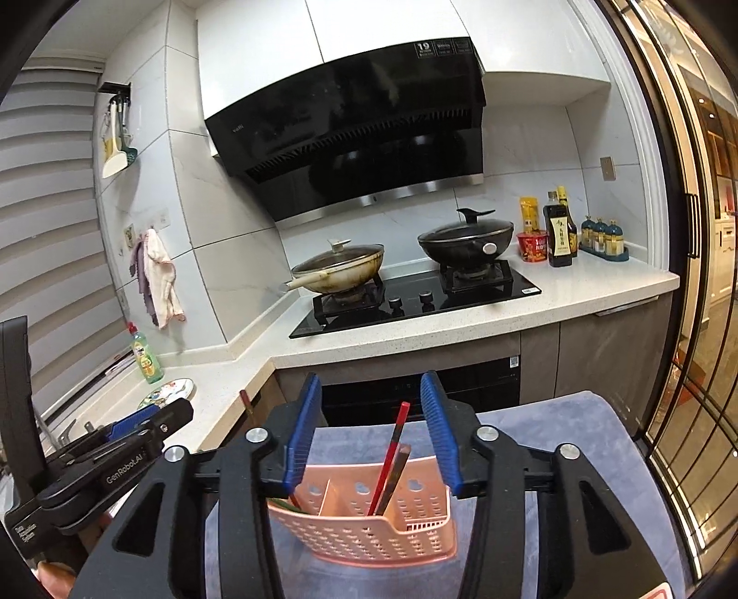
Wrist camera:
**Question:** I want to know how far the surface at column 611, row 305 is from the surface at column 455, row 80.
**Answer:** 77.4 cm.

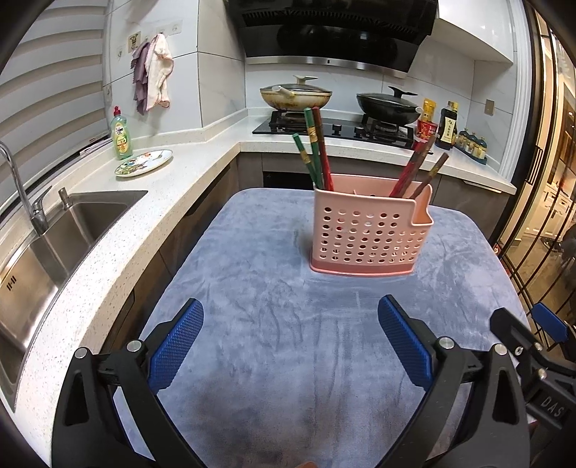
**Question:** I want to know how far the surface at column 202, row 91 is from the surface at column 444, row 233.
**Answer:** 87.0 cm.

